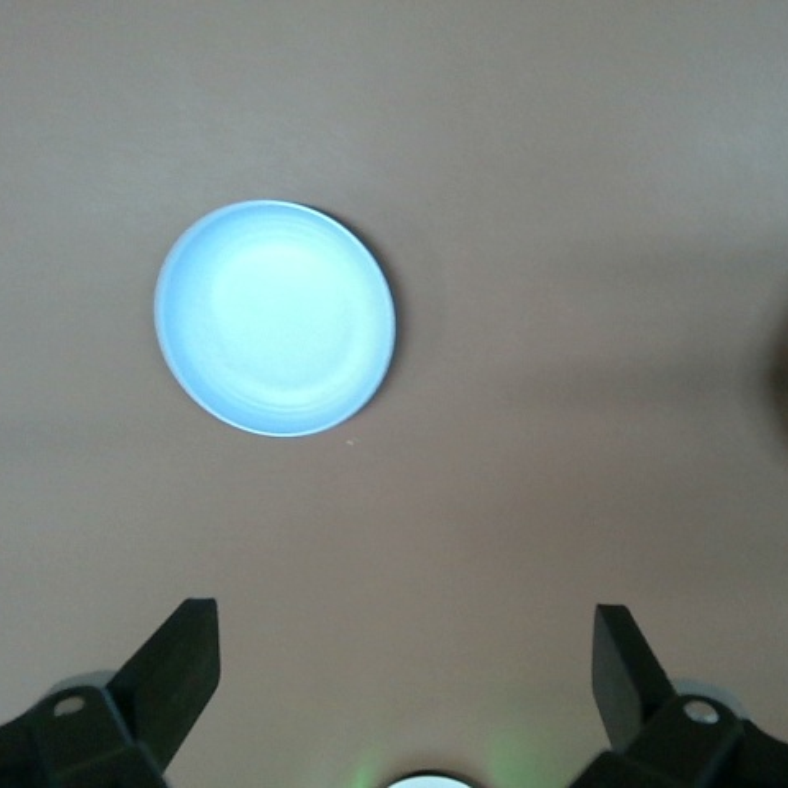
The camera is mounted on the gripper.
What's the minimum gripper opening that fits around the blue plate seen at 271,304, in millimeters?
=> Probably around 202 millimeters.
